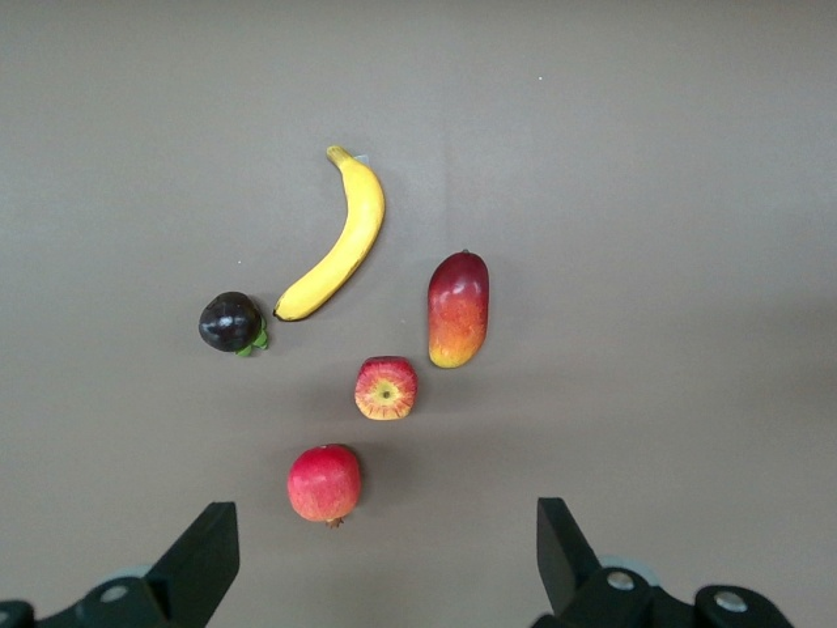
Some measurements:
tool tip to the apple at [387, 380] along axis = 34.1 centimetres.
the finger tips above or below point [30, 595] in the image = Above.
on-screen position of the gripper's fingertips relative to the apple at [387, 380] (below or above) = Below.
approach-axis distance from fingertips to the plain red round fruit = 33.9 centimetres.
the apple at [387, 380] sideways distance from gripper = 2.5 centimetres left.
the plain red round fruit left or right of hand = Left.
